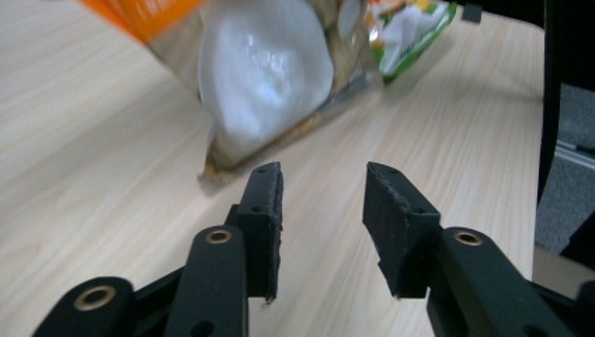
How far off is the point at (350, 302) from whoever took this picture?
=> 15.2 cm
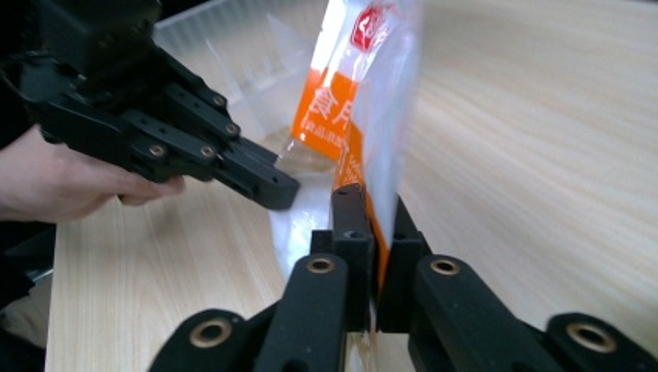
How far off is the point at (39, 231) from whoever took this picture?
=> 108.8 cm
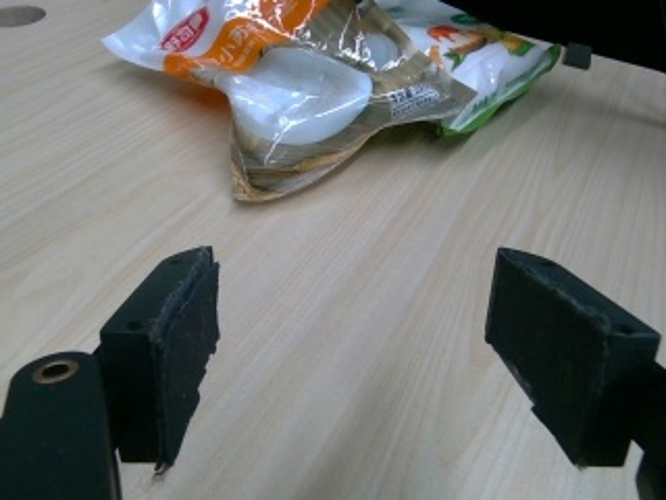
How far off is the point at (48, 344) from whoever took this picture?
=> 17.5 cm
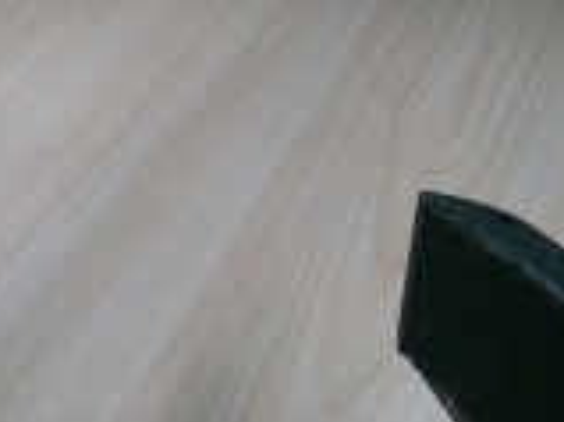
How far off is the point at (352, 398) from whoever took this picture?
=> 18.0 cm
